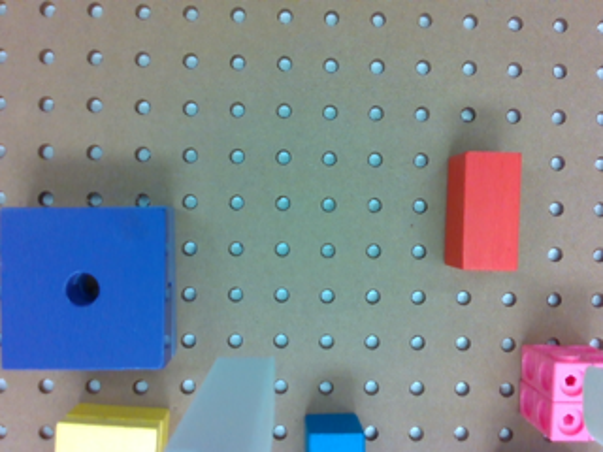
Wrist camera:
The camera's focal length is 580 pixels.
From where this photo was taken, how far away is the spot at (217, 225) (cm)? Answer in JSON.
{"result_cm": 31.6}
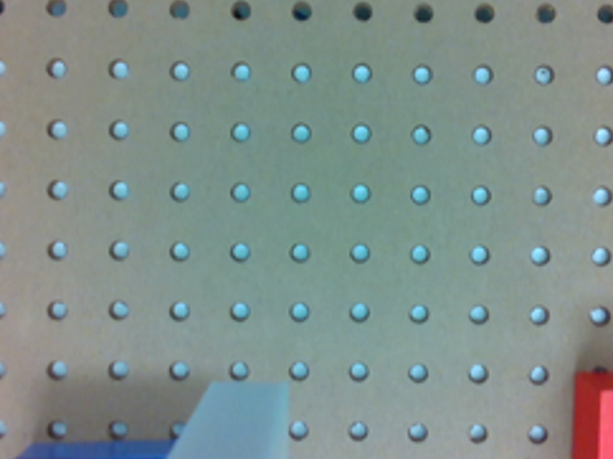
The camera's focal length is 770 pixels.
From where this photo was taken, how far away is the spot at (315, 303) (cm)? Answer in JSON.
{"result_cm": 33.0}
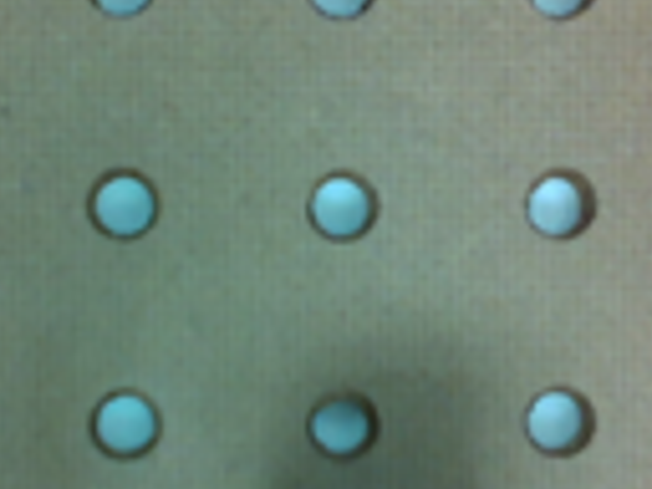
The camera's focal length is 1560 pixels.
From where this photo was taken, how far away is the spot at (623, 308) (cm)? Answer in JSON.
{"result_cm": 18.7}
